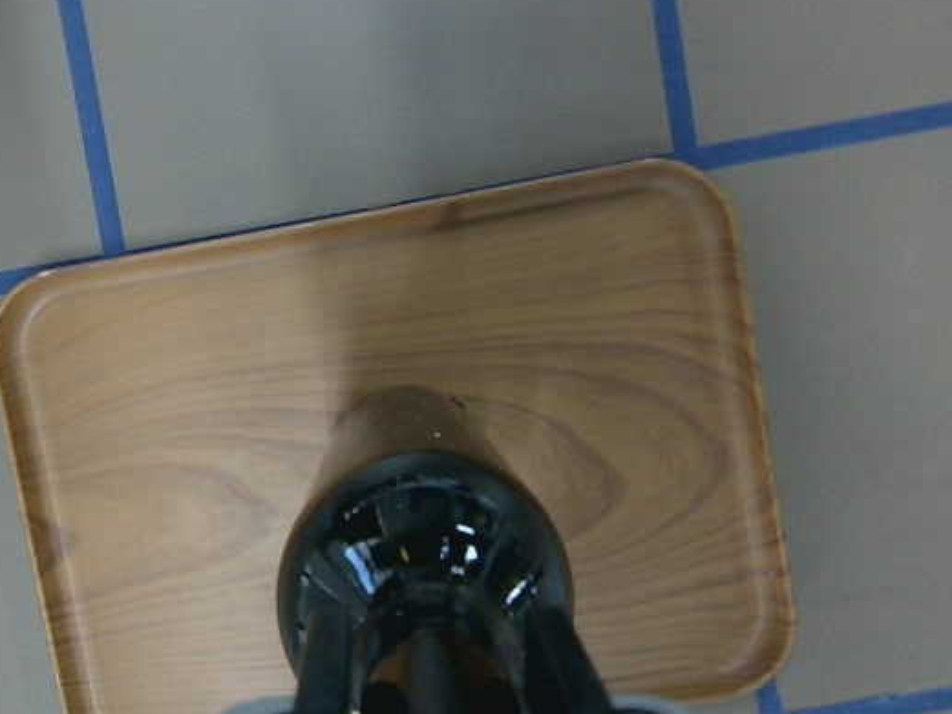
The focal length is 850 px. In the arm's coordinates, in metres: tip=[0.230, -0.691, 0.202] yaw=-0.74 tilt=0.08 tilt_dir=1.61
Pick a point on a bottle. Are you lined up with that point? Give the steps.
Bottle: at (423, 554)
Where the gripper would land: (428, 466)
Gap right in the picture ≈ -0.003 m
Gap up in the picture ≈ 0.016 m (measured parallel to the ground, though from here the point appears below the landing spot)
Picture right, in the arm's axes = (cos(yaw), sin(yaw)) = (cos(-0.74), sin(-0.74)) = (0.738, -0.674)
Picture up, in the arm's axes = (-sin(yaw), cos(yaw)) = (0.674, 0.738)
Move = gap right · picture right + gap up · picture up = -0.003 · (0.738, -0.674) + 0.016 · (0.674, 0.738) = (0.009, 0.014) m
New position = tip + move = (0.230, -0.691) + (0.009, 0.014) = (0.239, -0.677) m
Distance to move = √(0.009² + 0.014²) = 0.017 m
Lined up (within 0.02 m)? 0.017 < 0.02, so yes
